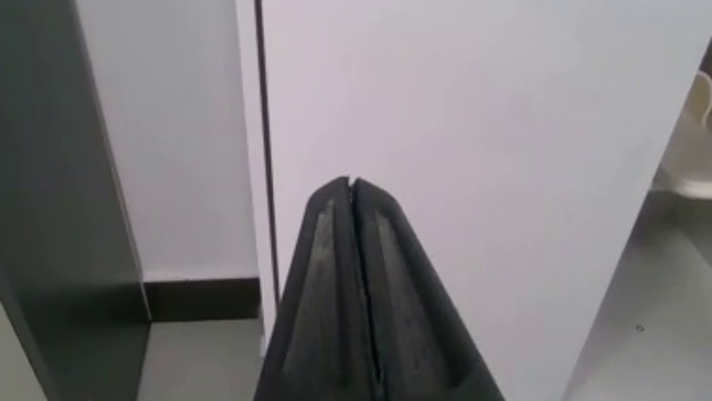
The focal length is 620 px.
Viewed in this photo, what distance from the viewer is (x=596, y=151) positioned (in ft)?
1.274

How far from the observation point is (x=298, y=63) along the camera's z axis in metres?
0.332

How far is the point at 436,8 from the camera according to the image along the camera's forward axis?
0.323 m

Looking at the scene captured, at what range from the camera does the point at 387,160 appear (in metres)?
0.375

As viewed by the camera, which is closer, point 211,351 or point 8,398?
point 8,398

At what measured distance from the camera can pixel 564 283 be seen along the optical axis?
45.5 cm

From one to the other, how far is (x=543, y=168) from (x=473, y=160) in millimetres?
44

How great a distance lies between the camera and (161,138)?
2.129ft

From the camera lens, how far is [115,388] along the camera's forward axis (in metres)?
0.632

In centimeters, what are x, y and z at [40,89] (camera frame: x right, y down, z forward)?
(-24.7, -8.7, 47.1)

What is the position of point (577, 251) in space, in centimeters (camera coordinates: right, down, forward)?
(14.8, 3.5, 43.7)

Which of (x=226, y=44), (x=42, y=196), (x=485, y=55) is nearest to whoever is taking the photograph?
(x=485, y=55)

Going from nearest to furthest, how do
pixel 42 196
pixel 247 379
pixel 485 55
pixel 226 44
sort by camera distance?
pixel 485 55 → pixel 42 196 → pixel 226 44 → pixel 247 379

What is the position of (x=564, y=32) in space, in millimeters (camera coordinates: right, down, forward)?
(106, -87, 340)

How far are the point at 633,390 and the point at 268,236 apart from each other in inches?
15.39

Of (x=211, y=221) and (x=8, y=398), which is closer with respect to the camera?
(x=8, y=398)

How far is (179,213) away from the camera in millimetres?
710

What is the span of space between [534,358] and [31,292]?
390 millimetres

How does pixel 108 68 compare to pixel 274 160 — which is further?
pixel 108 68

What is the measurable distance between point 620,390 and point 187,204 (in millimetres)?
480

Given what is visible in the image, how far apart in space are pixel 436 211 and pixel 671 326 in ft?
1.211

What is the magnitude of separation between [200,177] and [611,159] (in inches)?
17.21

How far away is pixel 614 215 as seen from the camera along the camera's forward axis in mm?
421
